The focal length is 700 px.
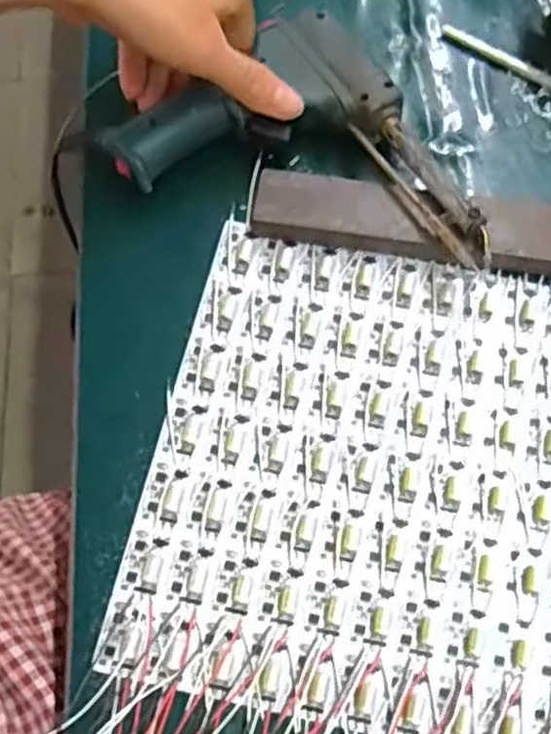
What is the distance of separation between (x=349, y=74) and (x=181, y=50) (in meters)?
0.092

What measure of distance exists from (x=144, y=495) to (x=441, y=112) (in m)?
0.279

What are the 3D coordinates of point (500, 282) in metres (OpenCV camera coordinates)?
(0.124, -0.046, 0.380)

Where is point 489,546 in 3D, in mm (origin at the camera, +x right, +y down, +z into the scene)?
(106, 88, 328)

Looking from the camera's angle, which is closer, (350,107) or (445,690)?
(445,690)

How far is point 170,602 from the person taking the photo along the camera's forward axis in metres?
0.332

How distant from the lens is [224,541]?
34.0cm

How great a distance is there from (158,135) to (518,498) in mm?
269

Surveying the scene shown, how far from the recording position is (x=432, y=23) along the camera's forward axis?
1.479 feet

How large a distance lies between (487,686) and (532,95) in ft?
1.112

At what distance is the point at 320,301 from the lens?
383 mm

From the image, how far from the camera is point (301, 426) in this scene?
35.8 centimetres

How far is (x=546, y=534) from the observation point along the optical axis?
0.326 meters

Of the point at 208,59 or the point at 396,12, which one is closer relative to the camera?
the point at 208,59

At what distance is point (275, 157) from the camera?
1.360 ft

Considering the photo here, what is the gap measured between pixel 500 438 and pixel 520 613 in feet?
0.283

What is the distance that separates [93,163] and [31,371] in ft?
2.665

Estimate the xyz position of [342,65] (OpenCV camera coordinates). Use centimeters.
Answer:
(3.8, -16.2, 39.8)

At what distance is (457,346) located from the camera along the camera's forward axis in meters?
0.367

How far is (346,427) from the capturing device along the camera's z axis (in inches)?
14.05

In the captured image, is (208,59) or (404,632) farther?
(208,59)

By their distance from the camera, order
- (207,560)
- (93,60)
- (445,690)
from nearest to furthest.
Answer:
(445,690), (207,560), (93,60)

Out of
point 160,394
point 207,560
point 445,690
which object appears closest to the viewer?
point 445,690
